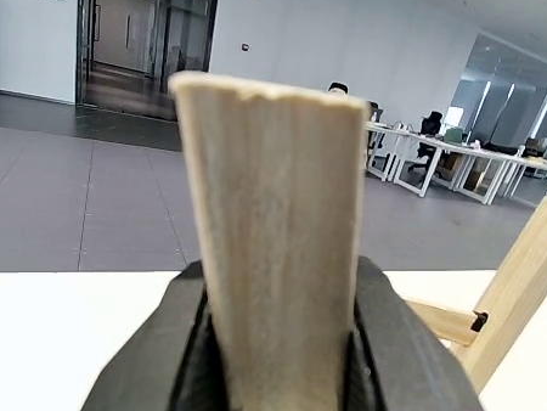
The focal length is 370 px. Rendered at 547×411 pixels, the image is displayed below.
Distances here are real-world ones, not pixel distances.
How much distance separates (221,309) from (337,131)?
3.4 cm

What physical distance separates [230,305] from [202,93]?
0.03 metres

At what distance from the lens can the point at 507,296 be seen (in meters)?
0.19

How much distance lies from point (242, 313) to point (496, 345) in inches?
7.56

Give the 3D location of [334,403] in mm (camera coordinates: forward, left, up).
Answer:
(65, -12, -38)

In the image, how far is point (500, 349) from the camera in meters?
0.19

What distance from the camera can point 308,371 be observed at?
0.206ft

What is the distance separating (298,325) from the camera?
60mm

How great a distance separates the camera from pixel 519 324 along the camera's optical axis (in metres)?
0.19

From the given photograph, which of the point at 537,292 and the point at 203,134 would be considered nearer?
the point at 203,134

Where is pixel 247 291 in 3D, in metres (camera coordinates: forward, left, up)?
(0.059, 0.004, -0.014)

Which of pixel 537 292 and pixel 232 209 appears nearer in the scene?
pixel 232 209

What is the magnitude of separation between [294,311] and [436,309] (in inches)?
6.50

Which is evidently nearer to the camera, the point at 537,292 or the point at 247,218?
the point at 247,218

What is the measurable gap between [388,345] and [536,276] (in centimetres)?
17.4

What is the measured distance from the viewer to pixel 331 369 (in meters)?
0.06

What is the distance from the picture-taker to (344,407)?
67 millimetres

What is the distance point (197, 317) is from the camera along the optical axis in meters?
0.06

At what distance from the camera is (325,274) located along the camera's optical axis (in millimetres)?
58

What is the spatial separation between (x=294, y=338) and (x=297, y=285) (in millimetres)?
10

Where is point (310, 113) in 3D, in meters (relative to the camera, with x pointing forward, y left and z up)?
(0.055, -0.006, 0.013)
